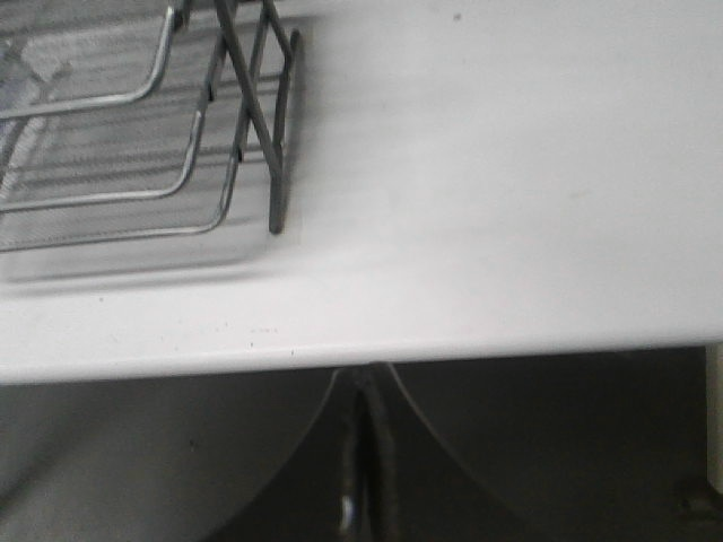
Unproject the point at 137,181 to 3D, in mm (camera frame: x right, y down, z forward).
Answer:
(-203, -71, 514)

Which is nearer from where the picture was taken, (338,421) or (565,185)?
(338,421)

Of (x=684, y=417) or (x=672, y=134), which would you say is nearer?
(x=672, y=134)

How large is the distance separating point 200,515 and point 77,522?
9.98 inches

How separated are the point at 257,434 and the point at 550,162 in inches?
33.47

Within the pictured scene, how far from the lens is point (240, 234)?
468 mm

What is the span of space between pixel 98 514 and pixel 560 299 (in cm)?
105.3

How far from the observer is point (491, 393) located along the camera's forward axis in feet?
3.428

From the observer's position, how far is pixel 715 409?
0.794 metres

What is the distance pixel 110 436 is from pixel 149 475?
134 millimetres

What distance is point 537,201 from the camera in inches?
17.18

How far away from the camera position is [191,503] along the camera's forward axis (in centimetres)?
105.7

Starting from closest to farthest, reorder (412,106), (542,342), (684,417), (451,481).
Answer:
(451,481) < (542,342) < (412,106) < (684,417)

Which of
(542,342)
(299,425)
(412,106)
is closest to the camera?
(542,342)

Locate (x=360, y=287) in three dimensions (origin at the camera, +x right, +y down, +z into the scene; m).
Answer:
(0.002, 0.022, 0.420)

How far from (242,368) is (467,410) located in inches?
28.38

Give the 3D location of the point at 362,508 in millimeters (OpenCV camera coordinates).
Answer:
(1, 33, 73)

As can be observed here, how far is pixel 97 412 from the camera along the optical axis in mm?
1195

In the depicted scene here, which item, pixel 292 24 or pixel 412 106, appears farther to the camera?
pixel 292 24

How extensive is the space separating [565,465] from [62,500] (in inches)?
37.77

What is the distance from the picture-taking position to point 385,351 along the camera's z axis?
1.281 feet

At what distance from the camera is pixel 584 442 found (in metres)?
0.968

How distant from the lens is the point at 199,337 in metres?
0.419
